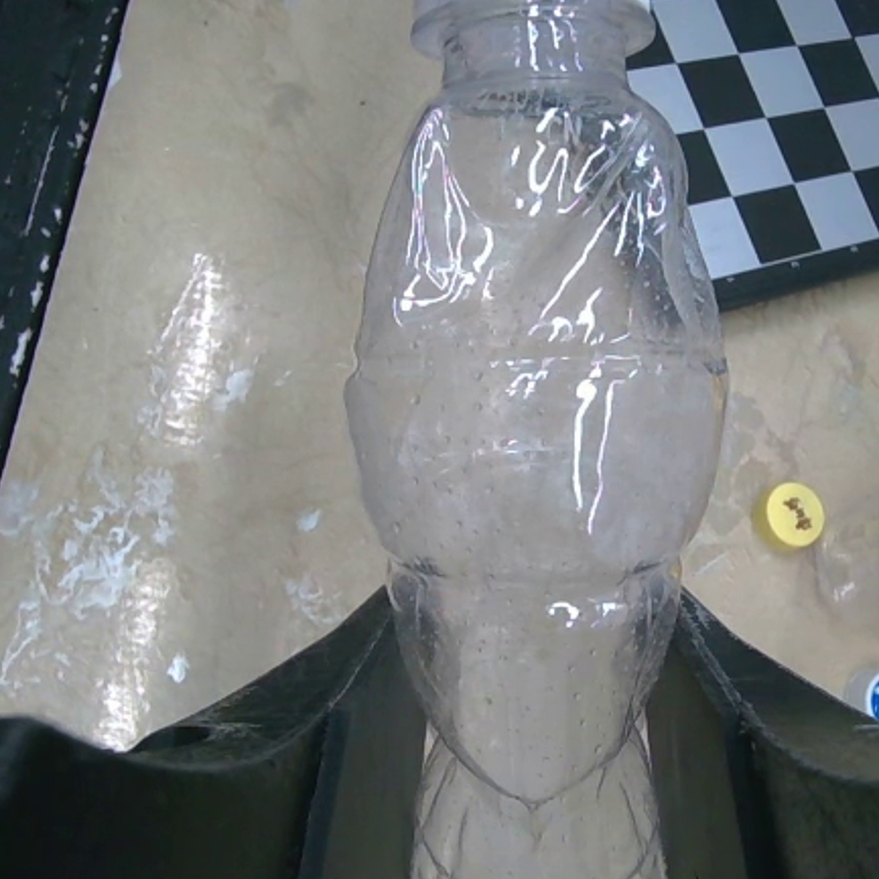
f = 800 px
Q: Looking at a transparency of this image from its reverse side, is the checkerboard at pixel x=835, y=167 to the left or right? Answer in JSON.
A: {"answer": "left"}
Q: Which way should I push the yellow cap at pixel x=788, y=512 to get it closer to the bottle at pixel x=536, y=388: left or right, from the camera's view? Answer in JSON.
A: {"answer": "left"}
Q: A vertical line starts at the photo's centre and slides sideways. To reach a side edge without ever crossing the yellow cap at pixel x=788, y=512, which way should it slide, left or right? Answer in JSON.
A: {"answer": "left"}
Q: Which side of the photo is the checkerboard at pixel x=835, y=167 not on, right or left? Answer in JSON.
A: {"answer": "left"}
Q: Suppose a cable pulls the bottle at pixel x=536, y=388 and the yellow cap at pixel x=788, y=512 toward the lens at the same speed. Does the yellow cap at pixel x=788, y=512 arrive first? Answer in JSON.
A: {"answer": "no"}
